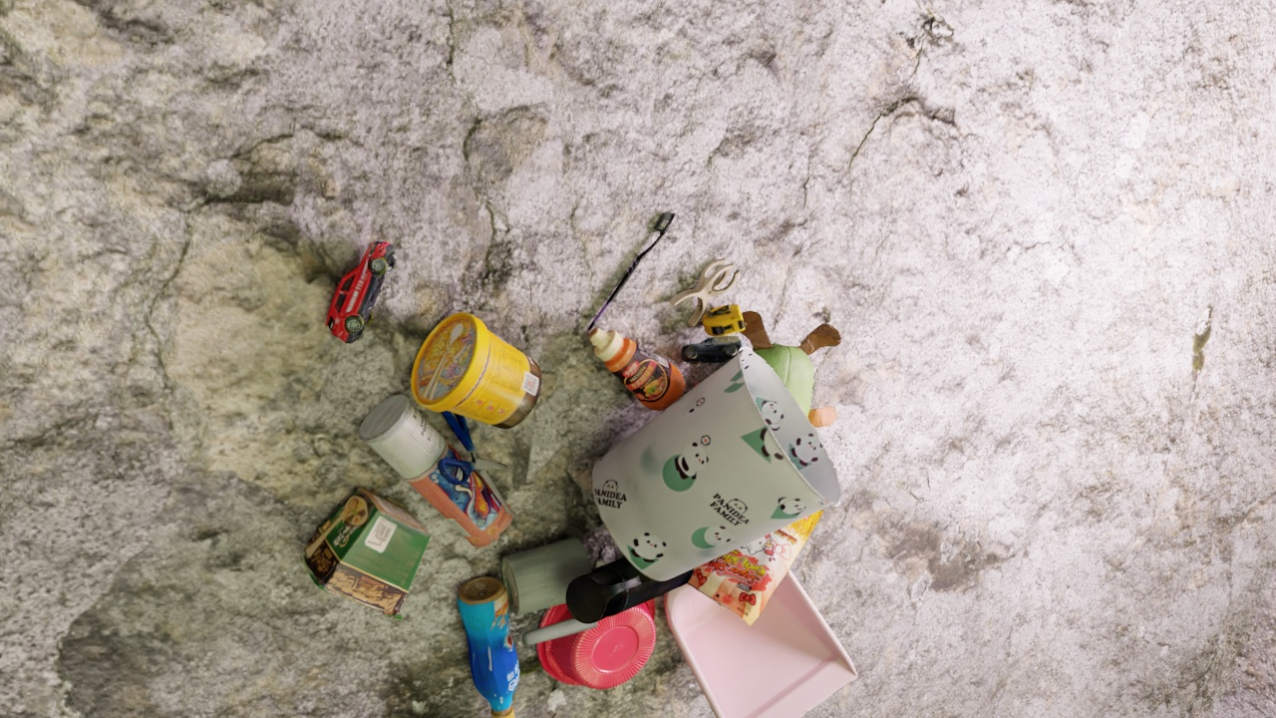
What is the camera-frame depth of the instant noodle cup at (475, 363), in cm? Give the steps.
Edge pixels: (423, 341), (523, 419)
Actual size across the line of sight: about 15.0 cm
Size in the image = sqrt((523 - 423)^2 + (419 - 341)^2) = 127 px
Focal length: about 910 px
Distance = focal length * actual size / size in the image = 910 * 15.0 / 127 = 107.5 cm
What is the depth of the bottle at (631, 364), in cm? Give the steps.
Edge pixels: (594, 328), (671, 404)
Actual size across the line of sight: about 14.2 cm
Size in the image = sqrt((671 - 594)^2 + (404 - 328)^2) = 108 px
Distance = focal length * actual size / size in the image = 910 * 14.2 / 108 = 119.6 cm
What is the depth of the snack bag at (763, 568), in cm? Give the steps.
Edge pixels: (821, 511), (746, 623)
Actual size across the line of sight: about 19.8 cm
Size in the image = sqrt((821 - 746)^2 + (623 - 511)^2) = 135 px
Distance = focal length * actual size / size in the image = 910 * 19.8 / 135 = 133.5 cm
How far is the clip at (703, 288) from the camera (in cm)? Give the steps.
Edge pixels: (689, 319), (738, 272)
Actual size across the line of sight: about 9.1 cm
Size in the image = sqrt((738 - 689)^2 + (319 - 272)^2) = 68 px
Distance = focal length * actual size / size in the image = 910 * 9.1 / 68 = 121.8 cm
